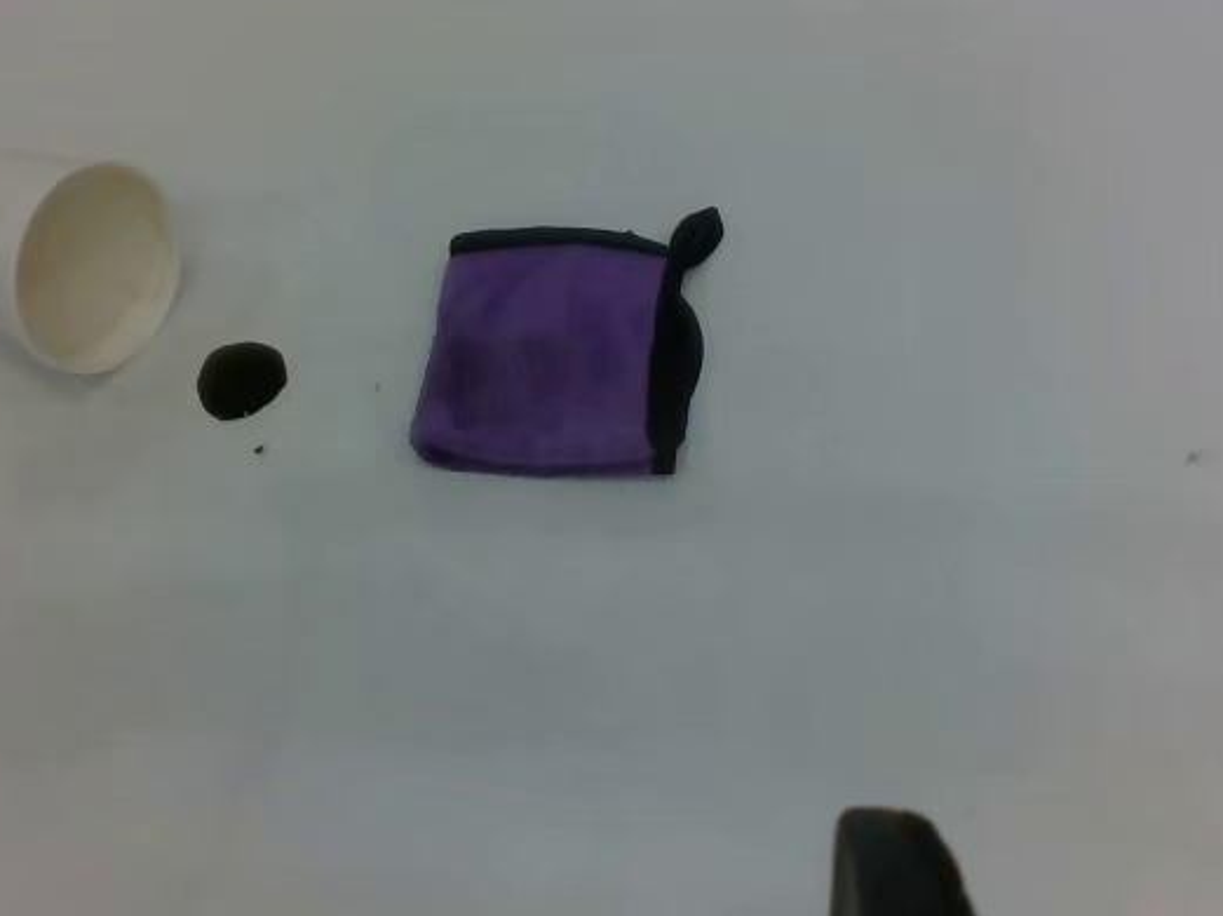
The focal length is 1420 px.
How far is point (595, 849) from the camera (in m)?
0.491
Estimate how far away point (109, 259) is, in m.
0.624
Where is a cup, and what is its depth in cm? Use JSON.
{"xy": [50, 247], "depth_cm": 58.8}
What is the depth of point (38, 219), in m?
0.563
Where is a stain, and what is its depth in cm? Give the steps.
Pixel: (242, 376)
Opposite edges: (198, 381), (285, 381)
Apparent size = 285 - 198 = 87 px
Real size ≈ 3.7 cm
Distance = focal length * real size / apparent size = 1420 * 3.7 / 87 = 60.4 cm
